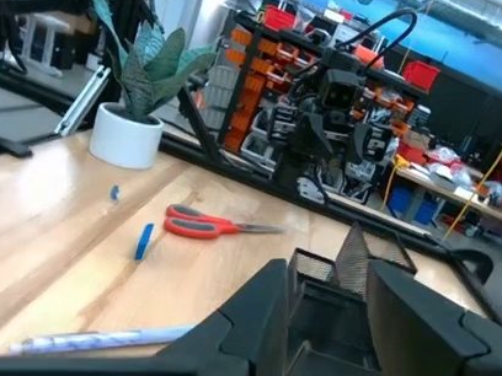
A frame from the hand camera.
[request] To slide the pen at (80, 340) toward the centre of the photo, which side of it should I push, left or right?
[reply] left
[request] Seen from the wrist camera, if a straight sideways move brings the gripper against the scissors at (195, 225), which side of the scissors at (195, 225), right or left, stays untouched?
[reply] left
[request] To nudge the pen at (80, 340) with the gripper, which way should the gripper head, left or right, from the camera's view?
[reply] left
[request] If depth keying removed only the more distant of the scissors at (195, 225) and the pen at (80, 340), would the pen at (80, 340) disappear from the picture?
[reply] no
